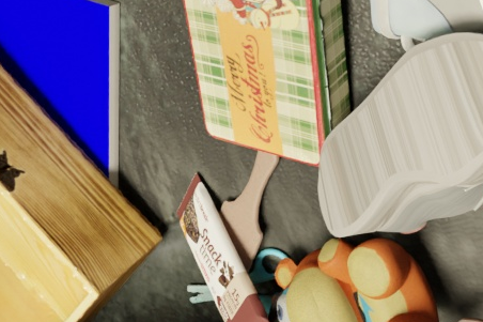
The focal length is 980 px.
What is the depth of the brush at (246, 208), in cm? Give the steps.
Edges: (267, 152), (244, 264)
Actual size parallel to the image plane ≈ 9.6 cm
Apparent size = √((267 − 244)² + (264 − 152)²) = 114 px
Depth = focal length × actual size / apparent size = 980 × 9.6 / 114 = 82.5 cm
